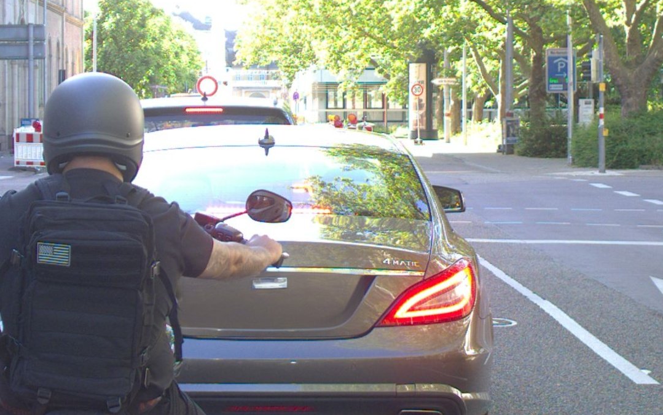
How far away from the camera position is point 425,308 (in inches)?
316

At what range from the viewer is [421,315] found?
8113mm

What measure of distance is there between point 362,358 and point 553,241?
17.3 meters

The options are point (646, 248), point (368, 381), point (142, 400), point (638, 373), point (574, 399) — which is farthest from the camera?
point (646, 248)

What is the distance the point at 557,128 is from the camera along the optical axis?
234ft

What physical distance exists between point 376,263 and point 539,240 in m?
17.3

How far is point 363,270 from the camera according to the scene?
26.4 ft

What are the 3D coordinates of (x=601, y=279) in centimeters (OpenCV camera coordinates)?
(247, 65, 1936)

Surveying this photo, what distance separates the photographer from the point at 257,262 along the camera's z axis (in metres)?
5.52

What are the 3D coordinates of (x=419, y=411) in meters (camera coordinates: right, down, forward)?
(0.33, 0.76, 7.97)

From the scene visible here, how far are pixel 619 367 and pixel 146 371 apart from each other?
7994 millimetres

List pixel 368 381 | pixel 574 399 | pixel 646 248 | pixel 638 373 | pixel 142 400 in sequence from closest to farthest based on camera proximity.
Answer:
1. pixel 142 400
2. pixel 368 381
3. pixel 574 399
4. pixel 638 373
5. pixel 646 248

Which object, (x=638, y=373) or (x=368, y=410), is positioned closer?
(x=368, y=410)

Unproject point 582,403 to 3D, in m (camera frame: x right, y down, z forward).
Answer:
(1.31, 1.01, 11.03)

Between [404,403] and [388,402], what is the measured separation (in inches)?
2.4

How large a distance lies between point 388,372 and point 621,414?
123 inches

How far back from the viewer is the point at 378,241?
8035 millimetres

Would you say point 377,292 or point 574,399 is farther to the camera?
point 574,399

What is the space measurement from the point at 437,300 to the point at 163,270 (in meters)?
3.20

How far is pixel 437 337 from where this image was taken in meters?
8.02

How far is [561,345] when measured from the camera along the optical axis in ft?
45.3

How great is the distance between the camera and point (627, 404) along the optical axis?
11.1 meters

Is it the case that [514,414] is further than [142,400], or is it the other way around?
[514,414]
